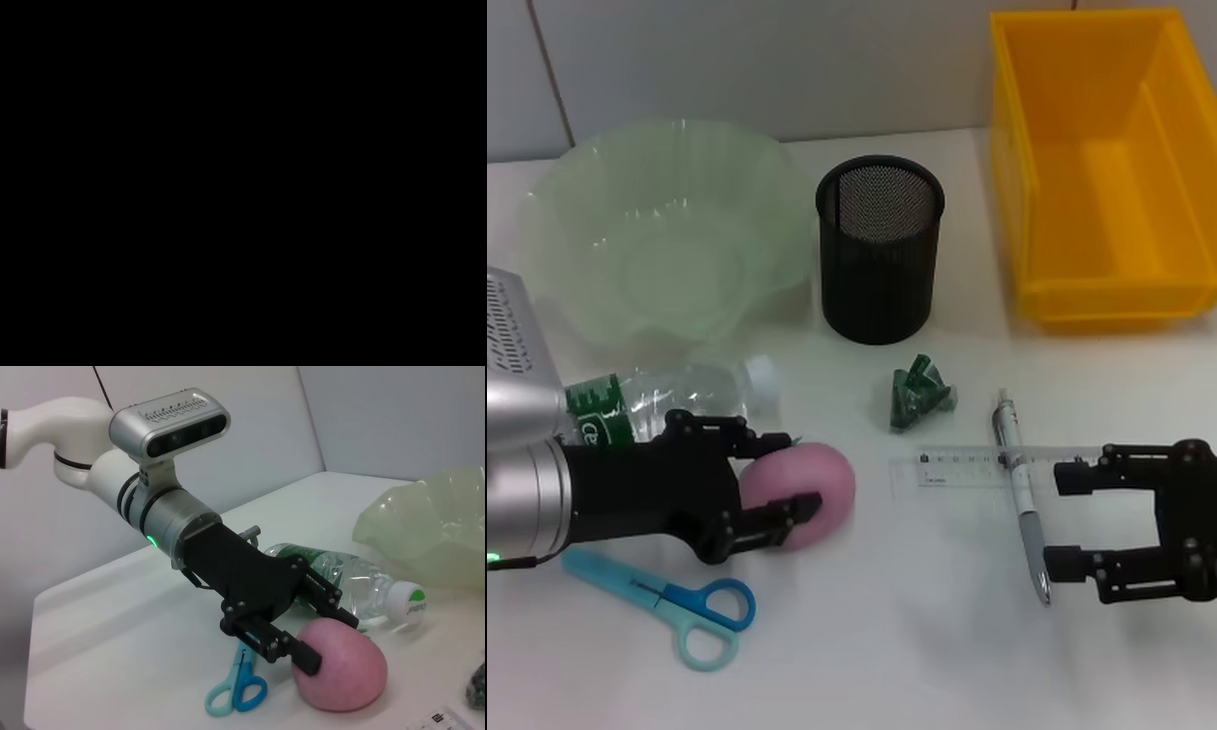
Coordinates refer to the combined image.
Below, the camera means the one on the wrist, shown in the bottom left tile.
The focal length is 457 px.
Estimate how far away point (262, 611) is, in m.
0.33
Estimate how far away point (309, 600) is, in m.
0.37
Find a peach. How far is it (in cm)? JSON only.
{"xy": [341, 665], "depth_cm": 30.5}
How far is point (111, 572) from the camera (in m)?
0.76
